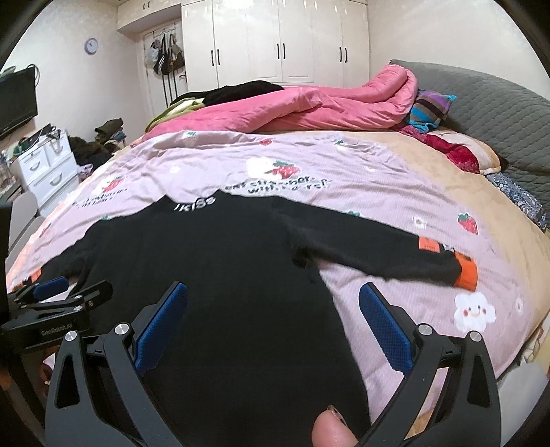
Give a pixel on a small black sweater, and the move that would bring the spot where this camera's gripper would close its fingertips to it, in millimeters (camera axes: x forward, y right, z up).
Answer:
(220, 268), offset (160, -76, -23)

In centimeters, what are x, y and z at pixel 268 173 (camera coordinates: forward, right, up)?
(54.1, -1.2, 13.7)

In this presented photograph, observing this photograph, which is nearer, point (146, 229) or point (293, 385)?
point (293, 385)

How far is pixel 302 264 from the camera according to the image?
0.941 feet

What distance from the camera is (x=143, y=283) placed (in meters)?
0.261

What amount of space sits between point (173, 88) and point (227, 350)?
3.470m

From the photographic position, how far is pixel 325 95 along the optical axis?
953mm

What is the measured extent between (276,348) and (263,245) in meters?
0.162

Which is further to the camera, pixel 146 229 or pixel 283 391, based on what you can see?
pixel 146 229

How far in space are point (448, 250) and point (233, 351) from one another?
358 millimetres

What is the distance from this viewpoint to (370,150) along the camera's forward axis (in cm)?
65.9

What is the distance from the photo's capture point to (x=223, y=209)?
1.327ft

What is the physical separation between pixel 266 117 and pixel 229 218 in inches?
26.23

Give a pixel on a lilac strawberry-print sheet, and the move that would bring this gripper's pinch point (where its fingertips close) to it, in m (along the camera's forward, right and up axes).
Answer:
(309, 171), offset (0.408, 0.094, 0.179)

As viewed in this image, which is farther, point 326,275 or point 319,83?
point 319,83

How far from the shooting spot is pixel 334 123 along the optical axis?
0.934 meters

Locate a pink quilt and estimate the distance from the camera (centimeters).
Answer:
(292, 110), 90.1 centimeters

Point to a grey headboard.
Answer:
(498, 103)

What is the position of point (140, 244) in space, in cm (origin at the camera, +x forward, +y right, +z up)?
(32.5, -23.9, -3.4)

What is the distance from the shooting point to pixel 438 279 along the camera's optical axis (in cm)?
23.7

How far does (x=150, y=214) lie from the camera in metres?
0.403
